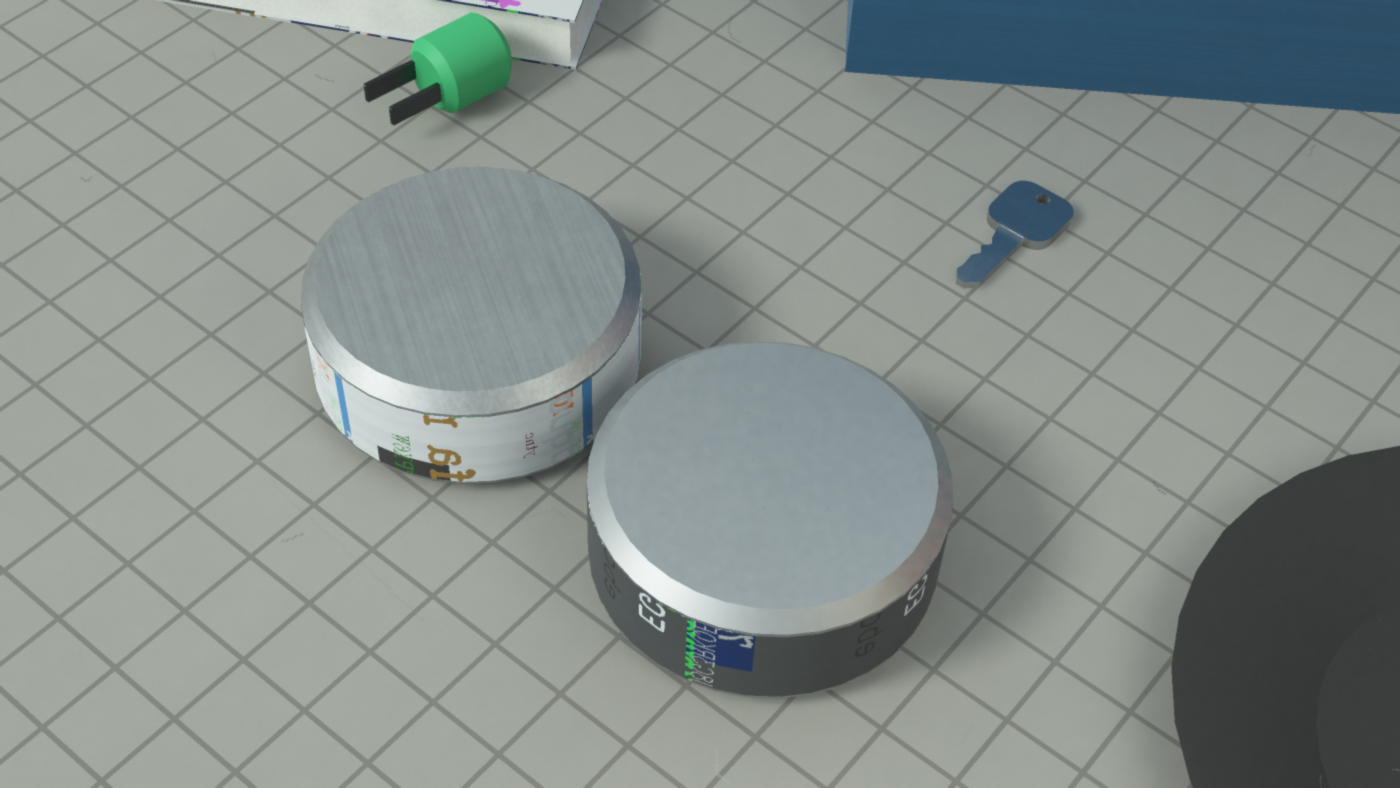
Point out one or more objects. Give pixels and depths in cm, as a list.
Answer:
- can (767, 518): 42.3 cm
- charger (448, 68): 54.0 cm

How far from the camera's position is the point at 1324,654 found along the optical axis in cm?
44.0

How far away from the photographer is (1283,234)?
53.6 centimetres

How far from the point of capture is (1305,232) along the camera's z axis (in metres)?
0.54

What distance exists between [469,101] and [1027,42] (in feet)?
0.55

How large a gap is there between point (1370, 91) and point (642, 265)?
22.9cm

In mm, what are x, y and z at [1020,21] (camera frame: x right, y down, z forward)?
(95, -110, 555)

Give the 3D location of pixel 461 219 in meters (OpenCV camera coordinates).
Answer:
(-0.061, -0.045, 0.480)

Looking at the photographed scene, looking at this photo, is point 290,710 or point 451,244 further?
point 451,244

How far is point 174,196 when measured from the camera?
20.93 inches

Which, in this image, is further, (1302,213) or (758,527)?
(1302,213)

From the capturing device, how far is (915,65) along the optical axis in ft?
1.87

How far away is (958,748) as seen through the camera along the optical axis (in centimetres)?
42.7

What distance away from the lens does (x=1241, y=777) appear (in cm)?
40.9

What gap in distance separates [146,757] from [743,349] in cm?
16.7

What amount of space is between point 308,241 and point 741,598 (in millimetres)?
185

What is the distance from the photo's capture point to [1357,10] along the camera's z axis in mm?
543

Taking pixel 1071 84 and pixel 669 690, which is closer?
pixel 669 690
